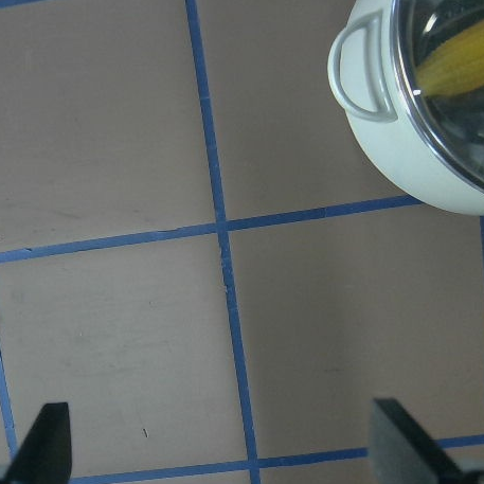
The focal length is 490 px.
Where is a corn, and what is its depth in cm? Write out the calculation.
Pixel: (477, 58)
Opposite edges: (460, 33), (483, 85)
Span in the image = sqrt((483 - 460)^2 + (85 - 33)^2) = 57 px
Physical span ≈ 4.3 cm
Depth = focal length * physical span / span in the image = 490 * 4.3 / 57 = 37.0 cm
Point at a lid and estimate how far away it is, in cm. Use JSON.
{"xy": [451, 24], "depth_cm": 38.0}
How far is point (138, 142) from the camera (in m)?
0.461
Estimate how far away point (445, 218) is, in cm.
45.0
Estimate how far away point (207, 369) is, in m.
0.477
